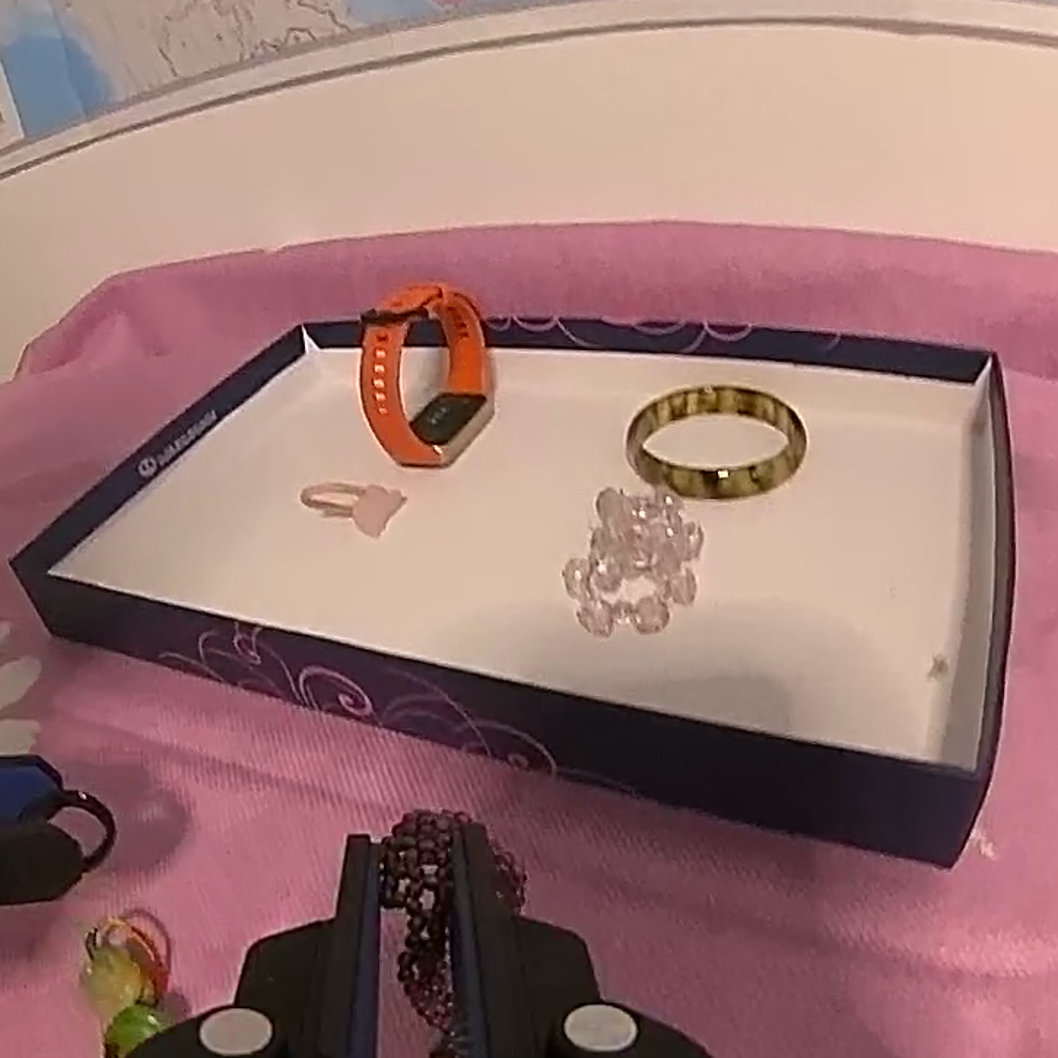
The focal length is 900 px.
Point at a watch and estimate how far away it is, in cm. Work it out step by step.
Pixel: (429, 437)
Edges: (425, 283), (425, 466)
Apparent span = 466 - 283 = 183 px
Physical span: about 6.5 cm
Depth = focal length * physical span / apparent span = 900 * 6.5 / 183 = 32.0 cm
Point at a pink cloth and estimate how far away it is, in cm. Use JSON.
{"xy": [1022, 978], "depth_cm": 13.5}
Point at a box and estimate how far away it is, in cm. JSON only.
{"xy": [826, 688], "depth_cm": 20.4}
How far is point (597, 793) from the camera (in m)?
0.201
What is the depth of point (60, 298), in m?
0.620
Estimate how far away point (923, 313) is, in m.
0.306
